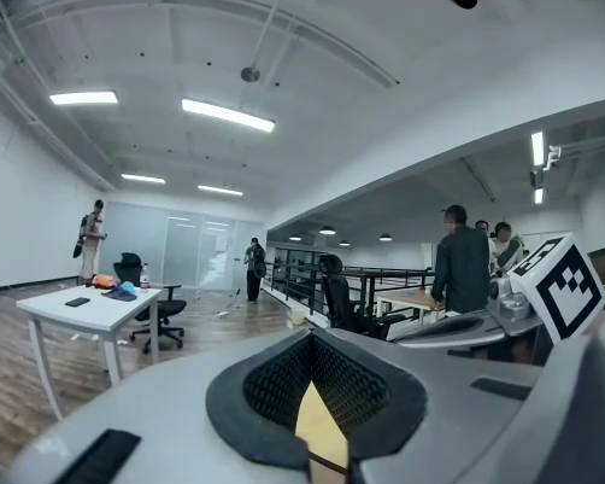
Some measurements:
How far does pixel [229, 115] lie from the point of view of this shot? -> 1.95 m
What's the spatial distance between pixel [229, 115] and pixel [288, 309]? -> 3.72 m
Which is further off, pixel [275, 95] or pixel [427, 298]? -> pixel [275, 95]
